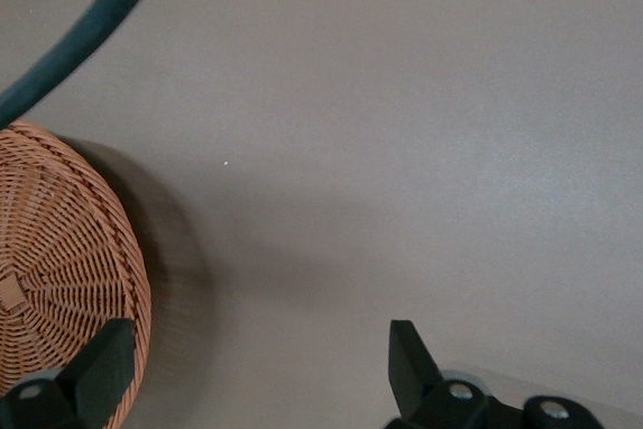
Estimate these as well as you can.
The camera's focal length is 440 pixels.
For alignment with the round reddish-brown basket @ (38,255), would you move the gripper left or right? The answer is left.
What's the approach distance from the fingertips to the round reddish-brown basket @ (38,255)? That'd be 19.5 cm.
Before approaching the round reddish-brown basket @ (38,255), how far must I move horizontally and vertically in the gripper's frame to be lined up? It's 20.3 cm left and 3.9 cm down in the gripper's frame.
